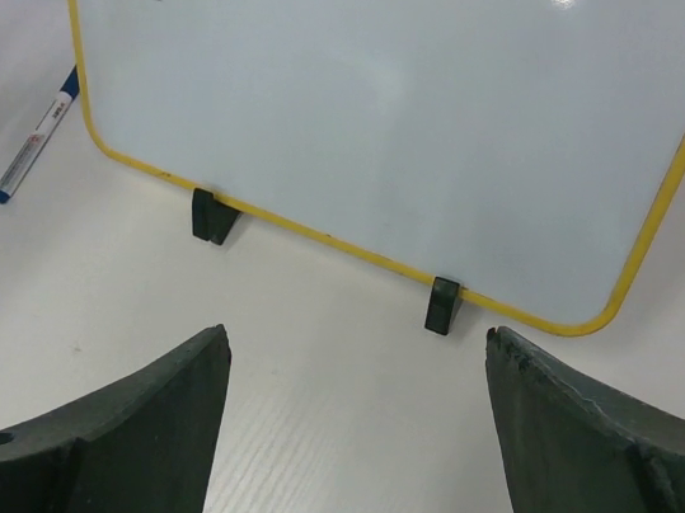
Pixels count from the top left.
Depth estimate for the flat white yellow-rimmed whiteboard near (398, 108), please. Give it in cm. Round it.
26 cm.
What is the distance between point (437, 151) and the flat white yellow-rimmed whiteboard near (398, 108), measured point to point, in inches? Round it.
1 in.
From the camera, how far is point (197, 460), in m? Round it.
0.12 m.
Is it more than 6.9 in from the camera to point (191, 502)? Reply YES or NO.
NO.
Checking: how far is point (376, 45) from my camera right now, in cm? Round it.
25 cm.
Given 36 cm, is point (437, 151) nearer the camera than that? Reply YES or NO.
YES.
